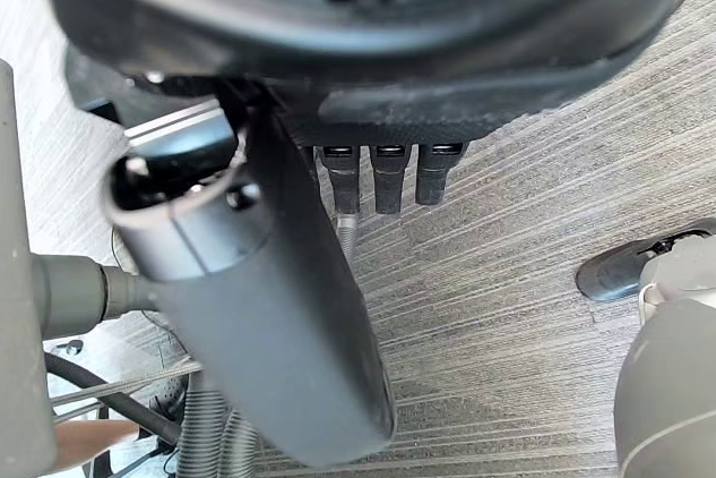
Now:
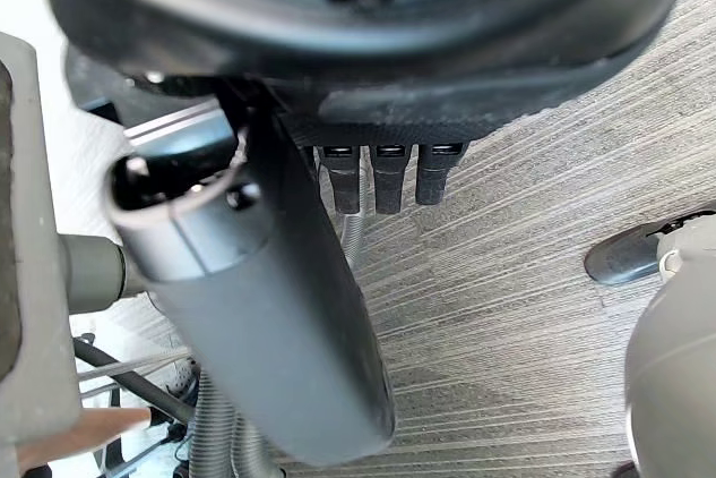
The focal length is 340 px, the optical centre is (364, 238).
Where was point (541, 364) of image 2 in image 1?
[532, 379]
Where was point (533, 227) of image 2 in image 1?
[524, 241]
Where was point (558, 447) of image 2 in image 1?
[550, 464]
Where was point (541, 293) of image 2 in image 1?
[532, 308]
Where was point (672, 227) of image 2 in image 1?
[662, 246]
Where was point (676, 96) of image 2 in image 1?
[668, 114]
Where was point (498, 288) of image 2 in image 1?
[490, 302]
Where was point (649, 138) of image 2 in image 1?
[640, 155]
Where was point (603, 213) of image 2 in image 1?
[594, 229]
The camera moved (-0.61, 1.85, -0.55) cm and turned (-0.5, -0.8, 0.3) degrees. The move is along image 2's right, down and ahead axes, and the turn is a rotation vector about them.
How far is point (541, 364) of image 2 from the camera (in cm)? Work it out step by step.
Same point in image 1: (532, 379)
Lens distortion: small
Corrected for the turn = (532, 379) rotated by (0.5, 0.8, -0.3) degrees = (538, 376)
Shift in y = 376 - 364 = 12 px
Pixels from centre = 376 - 238 = 138 px
Depth = (focal length * move down - pixels from centre * move ahead) / shift = (340 * 1.85 - 138 * (-0.55)) / 12 = (629 - (-75.9)) / 12 = 704.9 / 12 = 58.7 cm
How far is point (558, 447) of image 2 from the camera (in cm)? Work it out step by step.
Same point in image 1: (550, 464)
Lens distortion: small
Corrected for the turn = (550, 464) rotated by (0.5, 0.8, -0.3) degrees = (556, 460)
Shift in y = 460 - 447 = 13 px
Pixels from centre = 460 - 238 = 222 px
Depth = (focal length * move down - pixels from centre * move ahead) / shift = (340 * 1.85 - 222 * (-0.55)) / 13 = (629 - (-122.1)) / 13 = 751.1 / 13 = 57.8 cm
